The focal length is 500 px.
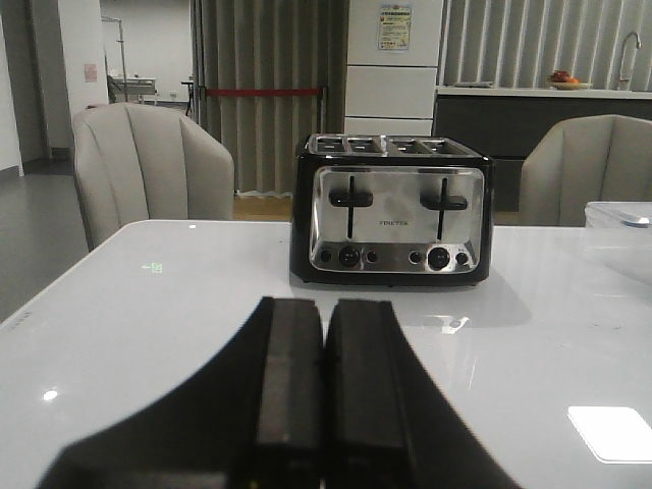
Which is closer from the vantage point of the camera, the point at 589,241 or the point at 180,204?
the point at 589,241

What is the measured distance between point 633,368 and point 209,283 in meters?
0.486

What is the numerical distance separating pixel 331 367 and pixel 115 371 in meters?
0.433

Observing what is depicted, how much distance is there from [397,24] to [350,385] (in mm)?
3340

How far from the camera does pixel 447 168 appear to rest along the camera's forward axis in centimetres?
60.8

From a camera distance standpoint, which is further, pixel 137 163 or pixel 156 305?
pixel 137 163

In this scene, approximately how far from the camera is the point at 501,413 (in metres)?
0.418

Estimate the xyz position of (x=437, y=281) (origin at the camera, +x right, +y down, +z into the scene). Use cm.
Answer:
(14.2, 7.7, 64.2)

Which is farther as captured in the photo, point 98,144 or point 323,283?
point 98,144

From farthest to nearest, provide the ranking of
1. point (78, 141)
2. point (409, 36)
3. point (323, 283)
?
point (409, 36)
point (78, 141)
point (323, 283)

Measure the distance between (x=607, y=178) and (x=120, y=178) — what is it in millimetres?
1522

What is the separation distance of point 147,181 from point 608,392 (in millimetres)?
1410

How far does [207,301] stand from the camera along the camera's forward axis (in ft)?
1.994

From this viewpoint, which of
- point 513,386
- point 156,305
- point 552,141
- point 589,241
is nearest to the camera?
point 513,386

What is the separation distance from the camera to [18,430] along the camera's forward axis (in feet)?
1.259

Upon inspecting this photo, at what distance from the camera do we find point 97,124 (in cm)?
142.1

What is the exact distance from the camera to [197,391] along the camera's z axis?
0.079m

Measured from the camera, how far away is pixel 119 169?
58.22 inches

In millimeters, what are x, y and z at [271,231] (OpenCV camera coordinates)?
(-97, 17, 877)

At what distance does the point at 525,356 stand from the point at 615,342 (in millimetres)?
114

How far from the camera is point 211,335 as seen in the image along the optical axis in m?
0.528

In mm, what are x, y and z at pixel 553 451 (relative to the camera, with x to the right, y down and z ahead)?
(170, 172, 377)

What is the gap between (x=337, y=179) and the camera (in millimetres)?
613
